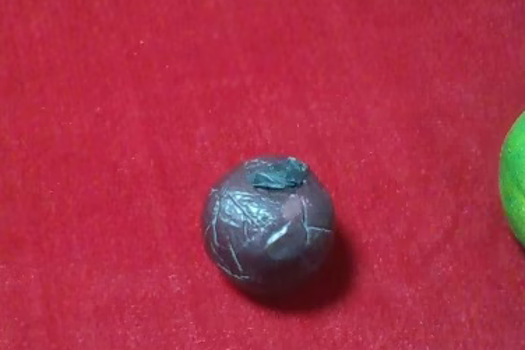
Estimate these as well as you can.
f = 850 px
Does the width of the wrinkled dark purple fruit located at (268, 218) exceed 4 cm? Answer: Yes.
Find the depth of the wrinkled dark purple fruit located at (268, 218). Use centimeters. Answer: 36.7
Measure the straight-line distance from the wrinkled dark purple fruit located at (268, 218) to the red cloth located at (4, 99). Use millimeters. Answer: 184
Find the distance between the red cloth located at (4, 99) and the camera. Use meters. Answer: 0.475
